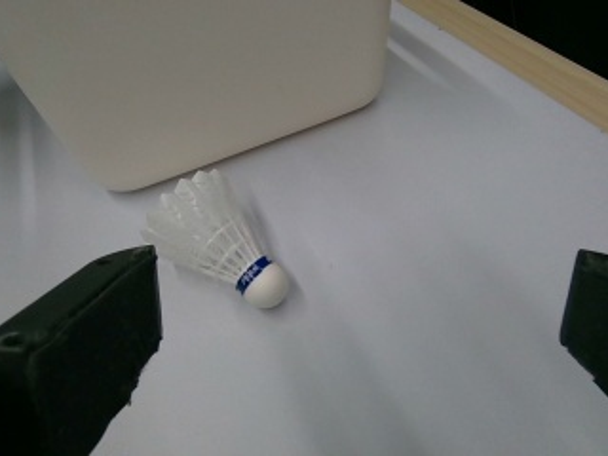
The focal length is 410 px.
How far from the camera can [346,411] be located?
200 mm

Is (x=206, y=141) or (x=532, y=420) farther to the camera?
(x=206, y=141)

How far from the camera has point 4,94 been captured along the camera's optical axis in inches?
16.30

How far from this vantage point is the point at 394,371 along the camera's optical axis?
20.9cm

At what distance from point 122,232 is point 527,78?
37.3 cm

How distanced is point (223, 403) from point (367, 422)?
0.07 meters

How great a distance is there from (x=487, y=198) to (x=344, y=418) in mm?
170

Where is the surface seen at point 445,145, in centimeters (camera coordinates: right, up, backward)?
(10.8, 6.3, -30.9)

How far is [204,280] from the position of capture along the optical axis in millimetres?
255

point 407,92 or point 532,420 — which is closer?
point 532,420

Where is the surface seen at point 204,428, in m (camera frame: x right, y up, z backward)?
(-0.048, -0.098, -0.202)

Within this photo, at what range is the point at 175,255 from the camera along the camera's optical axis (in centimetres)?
23.6

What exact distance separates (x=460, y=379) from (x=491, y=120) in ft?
0.69

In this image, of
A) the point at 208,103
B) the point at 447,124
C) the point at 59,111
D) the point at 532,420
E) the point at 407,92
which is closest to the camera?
the point at 532,420

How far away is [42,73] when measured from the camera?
0.717 ft

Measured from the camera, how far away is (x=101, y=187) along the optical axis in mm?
295

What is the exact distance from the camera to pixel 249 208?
289mm

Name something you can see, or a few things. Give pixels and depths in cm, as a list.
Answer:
- white shuttlecock (219, 240): 22.6 cm
